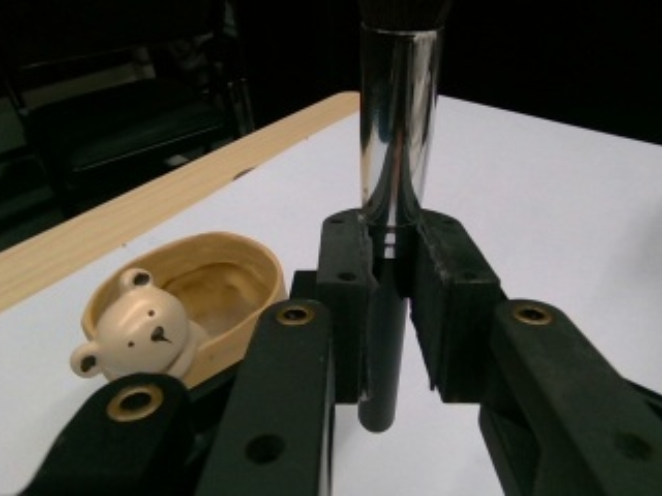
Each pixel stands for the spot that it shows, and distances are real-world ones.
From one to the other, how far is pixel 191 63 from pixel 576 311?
1763mm

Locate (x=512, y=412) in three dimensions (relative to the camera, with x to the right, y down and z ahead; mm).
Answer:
(29, 26, 70)

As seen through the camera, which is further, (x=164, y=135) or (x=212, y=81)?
(x=212, y=81)

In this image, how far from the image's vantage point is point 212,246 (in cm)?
21.2

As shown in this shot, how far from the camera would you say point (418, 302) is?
9.6 centimetres

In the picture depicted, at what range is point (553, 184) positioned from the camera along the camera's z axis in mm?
374

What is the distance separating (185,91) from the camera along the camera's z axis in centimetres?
119.8

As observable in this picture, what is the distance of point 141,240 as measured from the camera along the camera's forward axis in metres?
0.339

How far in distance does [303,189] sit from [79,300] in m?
0.183

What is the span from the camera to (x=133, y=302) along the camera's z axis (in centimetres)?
14.2

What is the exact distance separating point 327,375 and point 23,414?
23.6 cm

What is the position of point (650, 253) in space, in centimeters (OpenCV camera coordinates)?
(22.4, 0.4, 29.9)

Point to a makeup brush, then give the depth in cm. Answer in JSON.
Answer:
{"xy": [396, 164], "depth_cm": 8.8}

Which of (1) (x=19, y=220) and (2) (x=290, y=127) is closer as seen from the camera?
(2) (x=290, y=127)

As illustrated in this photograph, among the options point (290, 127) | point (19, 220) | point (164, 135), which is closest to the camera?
point (290, 127)

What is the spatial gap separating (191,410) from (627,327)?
26.9 cm

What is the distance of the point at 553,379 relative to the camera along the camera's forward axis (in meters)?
0.058

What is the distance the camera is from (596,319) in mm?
256
